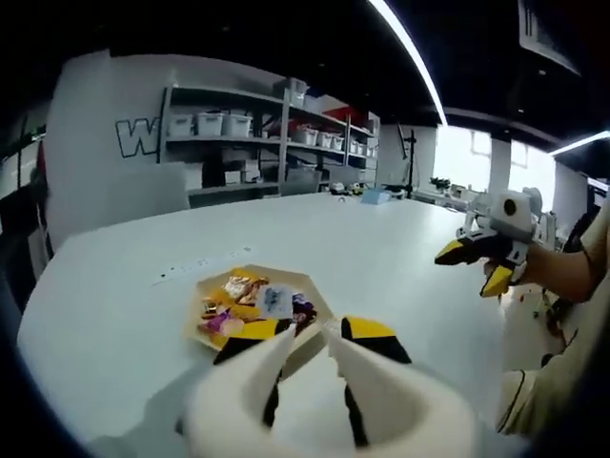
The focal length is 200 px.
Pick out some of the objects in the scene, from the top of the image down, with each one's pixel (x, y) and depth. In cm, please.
white storage bin: [298, 88]; 226.6 cm
metal shelving unit: [182, 98]; 150.5 cm
white storage bin: [209, 124]; 163.6 cm
white storage bin: [233, 125]; 181.0 cm
white storage bin: [180, 125]; 147.3 cm
white storage bin: [303, 135]; 274.6 cm
white storage bin: [323, 139]; 292.7 cm
white storage bin: [337, 142]; 321.2 cm
gray chair: [298, 181]; 241.2 cm
green potted plant: [441, 185]; 307.6 cm
light blue box: [375, 197]; 124.5 cm
wrapped candy: [249, 298]; 27.9 cm
wrapped candy: [274, 301]; 26.8 cm

